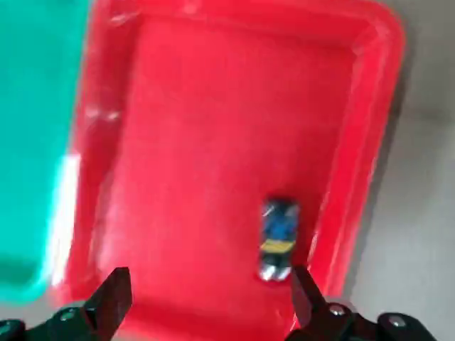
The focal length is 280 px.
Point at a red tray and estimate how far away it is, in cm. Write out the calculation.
Location: (220, 106)
Edge pixels: (73, 143), (368, 185)
Size in pixels = √((368 − 73)² + (185 − 143)²) = 298 px
Actual size ≈ 26.1 cm
Distance from the camera = focal length × actual size ÷ size in pixels = 280 × 26.1 ÷ 298 = 24.5 cm
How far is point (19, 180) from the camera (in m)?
0.285
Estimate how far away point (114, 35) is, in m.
0.250
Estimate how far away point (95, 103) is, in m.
0.251
